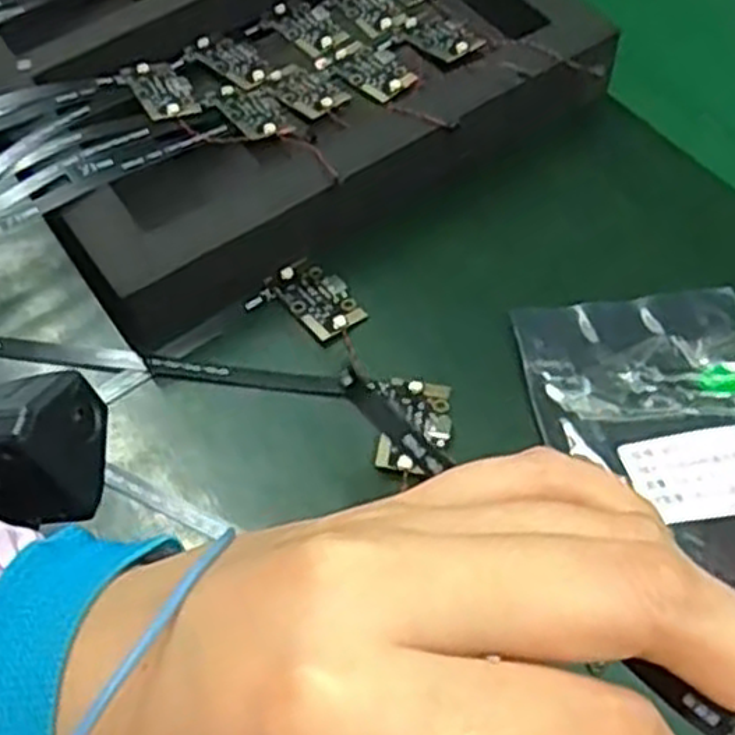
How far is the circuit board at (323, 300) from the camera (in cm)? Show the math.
Edges: (282, 269), (351, 330)
True size ≈ 3.3 cm
Apparent size = sqrt((351 - 282)^2 + (330 - 269)^2) = 92 px
Focal length ≈ 950 px
Distance from the camera = focal length * true size / apparent size = 950 * 3.3 / 92 = 34.1 cm
